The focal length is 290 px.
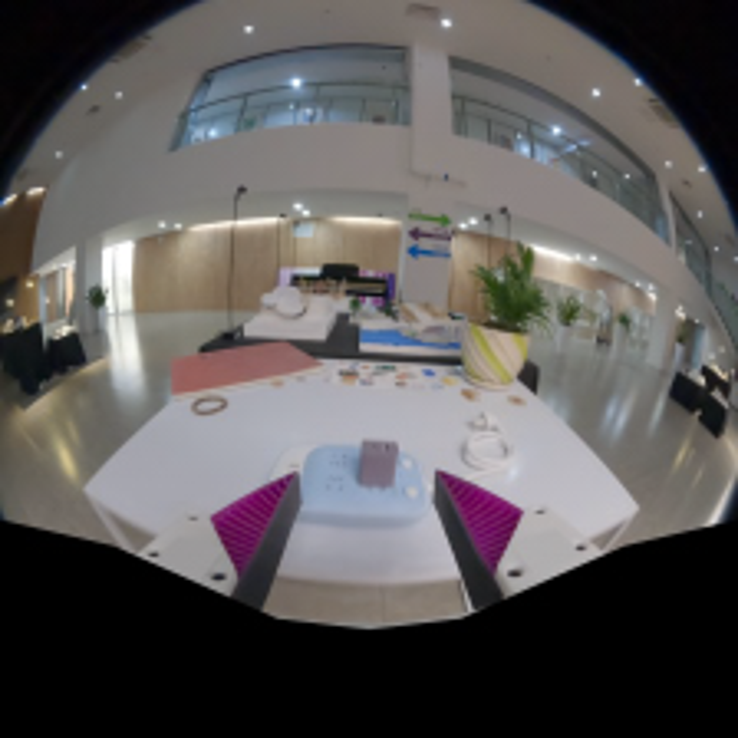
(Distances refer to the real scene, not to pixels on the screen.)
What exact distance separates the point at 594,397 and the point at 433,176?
11.440 feet

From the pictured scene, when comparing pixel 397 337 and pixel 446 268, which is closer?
pixel 397 337

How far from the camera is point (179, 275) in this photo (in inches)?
210.70

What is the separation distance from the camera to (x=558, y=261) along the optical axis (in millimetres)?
4997

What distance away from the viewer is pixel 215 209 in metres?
3.914

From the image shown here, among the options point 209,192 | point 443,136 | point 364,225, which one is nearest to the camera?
point 443,136

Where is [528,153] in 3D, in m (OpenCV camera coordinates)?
(2.776, -3.727, 3.278)

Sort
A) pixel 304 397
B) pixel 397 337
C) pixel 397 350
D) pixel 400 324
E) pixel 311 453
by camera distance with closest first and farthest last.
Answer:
1. pixel 311 453
2. pixel 304 397
3. pixel 397 350
4. pixel 397 337
5. pixel 400 324

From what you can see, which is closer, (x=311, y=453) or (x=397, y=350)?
(x=311, y=453)

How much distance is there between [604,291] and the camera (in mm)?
5120

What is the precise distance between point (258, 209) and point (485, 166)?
12.337 ft

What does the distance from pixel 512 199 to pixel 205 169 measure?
15.020ft

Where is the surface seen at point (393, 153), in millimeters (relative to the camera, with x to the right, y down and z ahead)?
(329, -2864, 3041)

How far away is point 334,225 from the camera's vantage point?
523.9 cm

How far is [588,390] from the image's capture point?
9.398 feet

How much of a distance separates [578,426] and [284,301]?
252.7 cm

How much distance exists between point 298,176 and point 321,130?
2.627ft

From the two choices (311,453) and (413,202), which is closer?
(311,453)

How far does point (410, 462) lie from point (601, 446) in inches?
93.41

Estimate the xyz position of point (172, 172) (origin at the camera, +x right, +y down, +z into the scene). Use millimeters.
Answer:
(-3212, -3188, 2947)

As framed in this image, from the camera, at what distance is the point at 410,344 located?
0.997 metres

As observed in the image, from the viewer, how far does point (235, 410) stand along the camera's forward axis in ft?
1.603

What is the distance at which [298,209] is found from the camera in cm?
436.6
